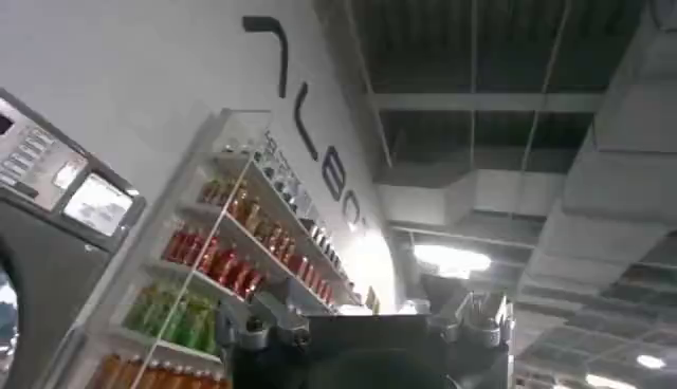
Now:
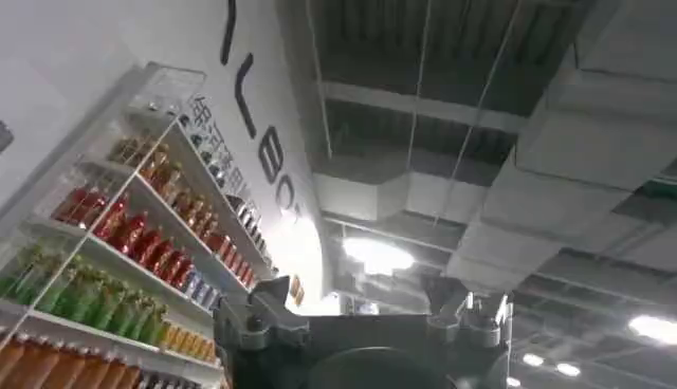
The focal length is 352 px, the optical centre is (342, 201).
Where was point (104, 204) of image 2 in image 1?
[201, 242]
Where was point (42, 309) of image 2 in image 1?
[166, 338]
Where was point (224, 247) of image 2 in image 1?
[303, 268]
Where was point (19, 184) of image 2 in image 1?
[135, 233]
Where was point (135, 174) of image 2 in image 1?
[224, 213]
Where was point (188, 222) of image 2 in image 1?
[270, 249]
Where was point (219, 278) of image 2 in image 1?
[301, 298]
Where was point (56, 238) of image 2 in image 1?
[169, 276]
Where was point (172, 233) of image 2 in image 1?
[258, 260]
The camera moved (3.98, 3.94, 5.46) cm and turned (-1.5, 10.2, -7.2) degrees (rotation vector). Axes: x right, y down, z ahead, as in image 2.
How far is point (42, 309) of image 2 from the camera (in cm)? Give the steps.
Match in image 1: (166, 338)
Lens distortion: small
With the camera's turn undone = (166, 338) rotated by (1.5, -10.2, 7.2) degrees = (63, 313)
Shift in x = 63 - 42 = 21 px
Pixels from centre = 63 - 342 = -279 px
Depth = (focal length × move right - pixels from centre × move ahead) / shift = (352 × 3.98 - (-279) × 5.46) / 21 = (1400.96 - (-1523.34)) / 21 = 2924.3 / 21 = 139.3 cm
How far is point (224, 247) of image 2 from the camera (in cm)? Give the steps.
Match in image 1: (303, 268)
Lens distortion: small
With the camera's turn undone = (303, 268) rotated by (1.5, -10.2, 7.2) degrees = (230, 251)
Shift in x = 230 - 224 = 6 px, too small to triangulate
Depth ≈ 269.8 cm
